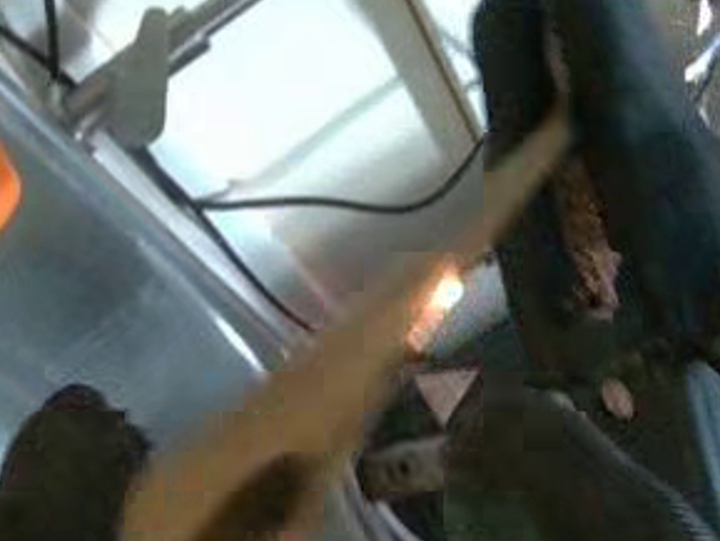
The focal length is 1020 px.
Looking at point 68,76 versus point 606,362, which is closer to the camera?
point 606,362

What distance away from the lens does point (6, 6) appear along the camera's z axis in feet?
1.702

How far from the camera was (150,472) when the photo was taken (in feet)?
0.269

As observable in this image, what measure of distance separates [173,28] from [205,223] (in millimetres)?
181

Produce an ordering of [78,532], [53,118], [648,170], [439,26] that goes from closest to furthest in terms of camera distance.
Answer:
1. [78,532]
2. [648,170]
3. [53,118]
4. [439,26]

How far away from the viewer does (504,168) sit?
18.5 cm

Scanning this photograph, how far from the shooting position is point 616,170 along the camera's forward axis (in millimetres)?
181

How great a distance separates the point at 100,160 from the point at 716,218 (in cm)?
42.4

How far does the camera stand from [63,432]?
0.271 ft

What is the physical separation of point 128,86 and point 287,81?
18.1 cm

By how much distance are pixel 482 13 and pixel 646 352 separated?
0.069 meters

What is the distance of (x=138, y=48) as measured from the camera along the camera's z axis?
0.496 metres

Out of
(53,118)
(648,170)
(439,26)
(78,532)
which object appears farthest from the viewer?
(439,26)

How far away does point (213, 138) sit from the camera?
67.5cm

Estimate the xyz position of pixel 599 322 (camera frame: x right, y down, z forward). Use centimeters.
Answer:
(4.2, 1.0, 18.7)

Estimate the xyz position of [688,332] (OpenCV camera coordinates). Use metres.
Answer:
(0.054, 0.011, 0.175)

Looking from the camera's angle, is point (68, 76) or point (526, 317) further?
point (68, 76)

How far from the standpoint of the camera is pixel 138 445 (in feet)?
0.280

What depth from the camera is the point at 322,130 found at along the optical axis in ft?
2.351

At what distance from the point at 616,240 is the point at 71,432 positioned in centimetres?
12.1

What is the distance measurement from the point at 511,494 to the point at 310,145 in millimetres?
647

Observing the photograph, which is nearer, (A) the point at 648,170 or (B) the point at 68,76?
(A) the point at 648,170

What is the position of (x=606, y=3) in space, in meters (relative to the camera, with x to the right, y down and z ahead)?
(0.041, -0.045, 0.185)
